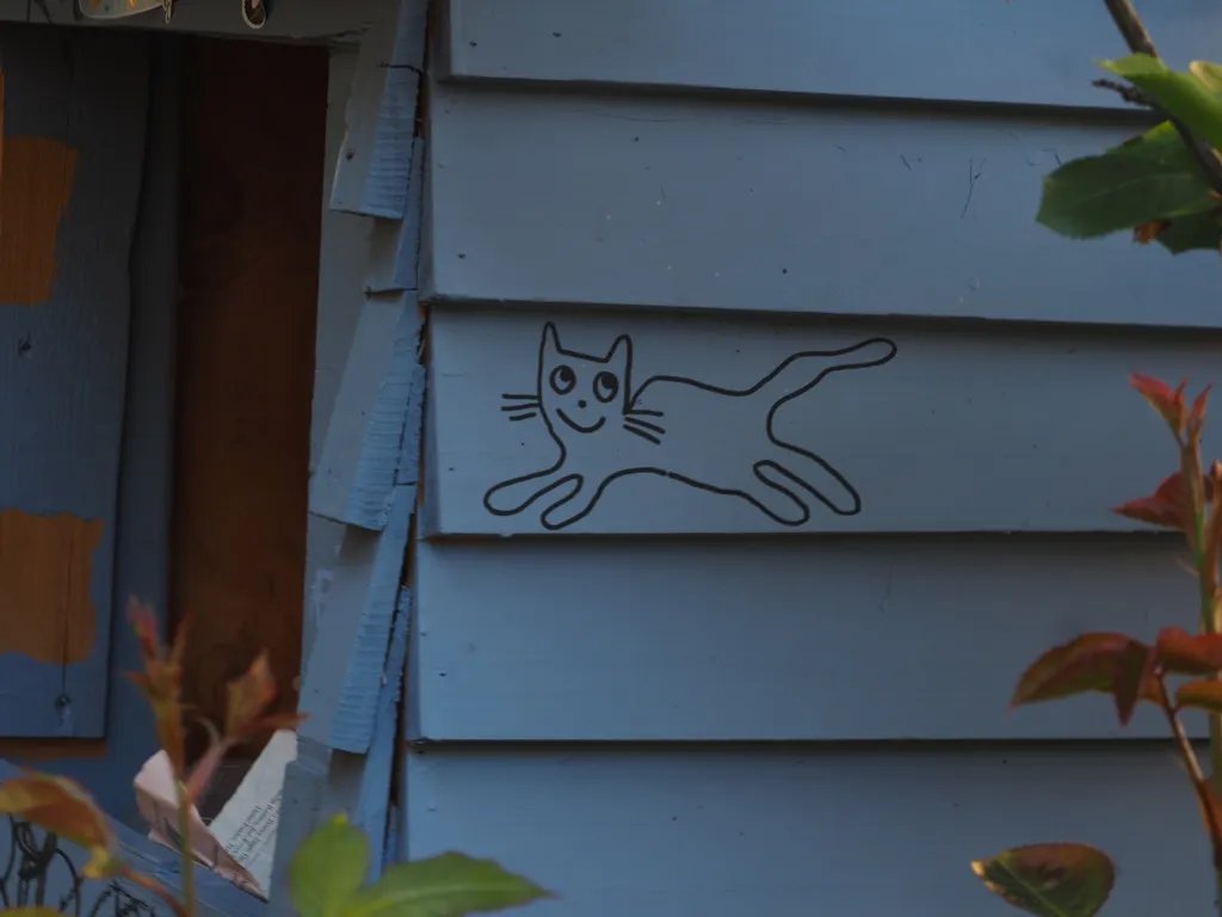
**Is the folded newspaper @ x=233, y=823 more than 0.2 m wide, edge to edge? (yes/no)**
No.

